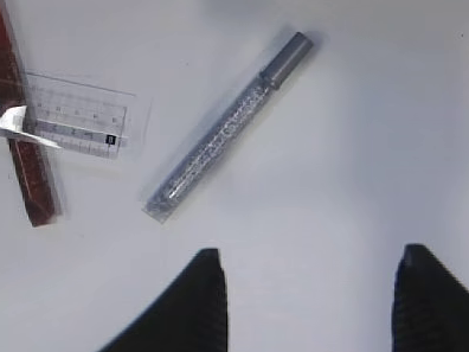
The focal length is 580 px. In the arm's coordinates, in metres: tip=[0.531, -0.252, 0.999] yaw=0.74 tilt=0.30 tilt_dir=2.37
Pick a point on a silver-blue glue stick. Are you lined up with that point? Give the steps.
Silver-blue glue stick: at (230, 122)
Spot straight below the gripper: (307, 139)
Gap right in the picture ≈ -0.042 m
Gap up in the picture ≈ 0.010 m
Picture right, in the arm's axes = (cos(yaw), sin(yaw)) = (cos(0.74), sin(0.74)) = (0.738, 0.674)
Picture up, in the arm's axes = (-sin(yaw), cos(yaw)) = (-0.674, 0.738)
Move = gap right × picture right + gap up × picture up = -0.042 × (0.738, 0.674) + 0.010 × (-0.674, 0.738) = (-0.038, -0.021) m
New position = tip + move = (0.531, -0.252) + (-0.038, -0.021) = (0.493, -0.273) m
Length of the move = √((-0.038)² + (-0.021)²) = 0.043 m
Lined up (within 0.02 m)? 0.043 ≥ 0.02, so no
